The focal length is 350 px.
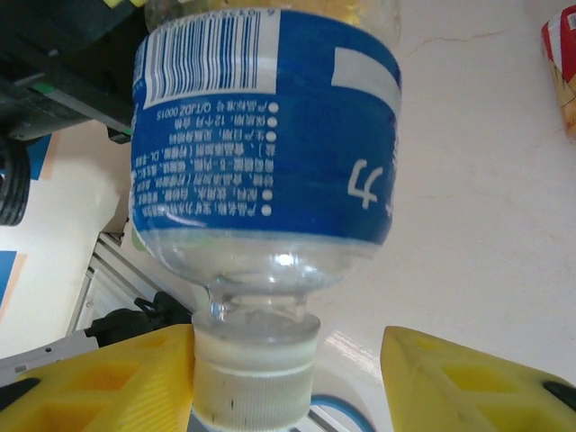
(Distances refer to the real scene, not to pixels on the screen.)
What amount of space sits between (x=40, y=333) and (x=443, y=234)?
707 mm

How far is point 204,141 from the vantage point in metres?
0.067

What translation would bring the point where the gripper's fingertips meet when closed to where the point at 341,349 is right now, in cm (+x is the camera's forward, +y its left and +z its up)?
(28.5, -5.8, -11.0)

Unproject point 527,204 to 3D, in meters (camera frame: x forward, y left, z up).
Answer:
(0.302, -0.208, 0.010)

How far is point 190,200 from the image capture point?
0.068 meters

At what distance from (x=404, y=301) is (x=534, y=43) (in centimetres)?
26.4

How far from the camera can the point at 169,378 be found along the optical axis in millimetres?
72

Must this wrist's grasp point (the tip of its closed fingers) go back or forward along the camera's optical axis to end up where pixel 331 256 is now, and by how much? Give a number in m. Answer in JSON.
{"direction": "back", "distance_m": 0.022}

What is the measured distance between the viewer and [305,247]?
69 mm

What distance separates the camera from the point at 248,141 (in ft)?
0.215

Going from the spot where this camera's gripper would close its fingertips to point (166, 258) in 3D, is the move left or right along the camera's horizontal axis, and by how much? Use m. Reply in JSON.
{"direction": "left", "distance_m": 0.028}

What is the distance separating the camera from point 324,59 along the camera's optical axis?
6.8cm

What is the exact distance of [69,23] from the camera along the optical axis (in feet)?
0.230

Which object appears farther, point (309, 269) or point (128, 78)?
point (128, 78)

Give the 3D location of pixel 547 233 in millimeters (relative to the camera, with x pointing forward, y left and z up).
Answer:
(292, -218, -15)

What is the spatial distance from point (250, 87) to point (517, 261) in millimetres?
318

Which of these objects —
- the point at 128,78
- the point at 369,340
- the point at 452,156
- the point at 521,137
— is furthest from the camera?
the point at 369,340

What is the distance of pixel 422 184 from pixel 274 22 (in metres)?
0.318

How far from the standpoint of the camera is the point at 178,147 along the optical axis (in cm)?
6.9

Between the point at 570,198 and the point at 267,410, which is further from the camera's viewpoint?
the point at 570,198

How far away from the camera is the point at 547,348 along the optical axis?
0.283m

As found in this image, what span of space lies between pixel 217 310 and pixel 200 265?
0.015 meters

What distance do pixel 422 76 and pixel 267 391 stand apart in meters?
0.370

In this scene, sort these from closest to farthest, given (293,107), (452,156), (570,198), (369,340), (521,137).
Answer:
(293,107)
(570,198)
(521,137)
(452,156)
(369,340)

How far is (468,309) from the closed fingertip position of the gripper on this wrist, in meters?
0.281

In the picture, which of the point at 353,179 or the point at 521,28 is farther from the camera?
the point at 521,28

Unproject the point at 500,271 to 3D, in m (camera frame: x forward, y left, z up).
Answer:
(0.307, -0.188, -0.048)
